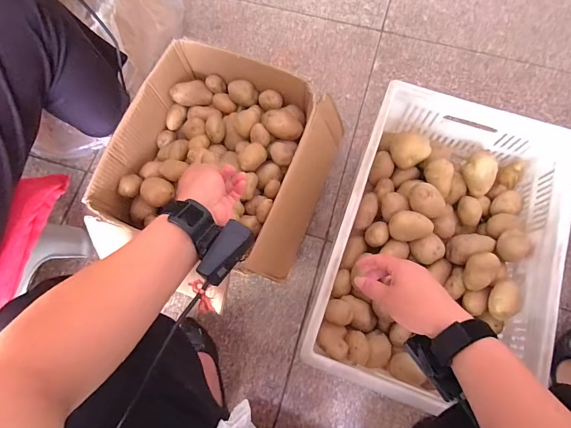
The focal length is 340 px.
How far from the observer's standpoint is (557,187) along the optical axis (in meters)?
0.538

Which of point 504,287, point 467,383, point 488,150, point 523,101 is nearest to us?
point 467,383

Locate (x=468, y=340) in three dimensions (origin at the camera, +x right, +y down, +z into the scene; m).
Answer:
(0.177, 0.122, 0.331)

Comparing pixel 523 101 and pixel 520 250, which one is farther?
pixel 523 101

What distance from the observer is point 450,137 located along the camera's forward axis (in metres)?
0.644

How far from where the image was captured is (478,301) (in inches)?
21.53

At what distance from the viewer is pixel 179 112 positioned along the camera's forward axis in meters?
0.759

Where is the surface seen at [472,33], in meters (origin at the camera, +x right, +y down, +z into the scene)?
(0.516, -0.500, 0.932)

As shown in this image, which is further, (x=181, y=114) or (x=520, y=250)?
(x=181, y=114)

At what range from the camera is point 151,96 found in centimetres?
69.6

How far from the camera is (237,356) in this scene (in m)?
0.729

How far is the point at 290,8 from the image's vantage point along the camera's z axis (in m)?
0.983

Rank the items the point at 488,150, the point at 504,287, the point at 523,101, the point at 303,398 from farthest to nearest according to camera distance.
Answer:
the point at 523,101 > the point at 303,398 > the point at 488,150 > the point at 504,287

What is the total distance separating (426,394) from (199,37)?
972 millimetres

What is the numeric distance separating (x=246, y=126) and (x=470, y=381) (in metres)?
0.567

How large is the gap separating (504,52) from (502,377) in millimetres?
931

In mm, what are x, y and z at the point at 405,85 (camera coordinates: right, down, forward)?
(206, -220, 581)

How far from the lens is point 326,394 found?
27.66 inches

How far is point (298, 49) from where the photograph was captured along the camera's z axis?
3.041 feet

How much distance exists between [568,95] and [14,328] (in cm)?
118.5

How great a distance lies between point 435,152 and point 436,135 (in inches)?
1.61

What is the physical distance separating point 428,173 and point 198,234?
0.435 m

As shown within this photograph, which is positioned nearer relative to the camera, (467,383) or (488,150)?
(467,383)
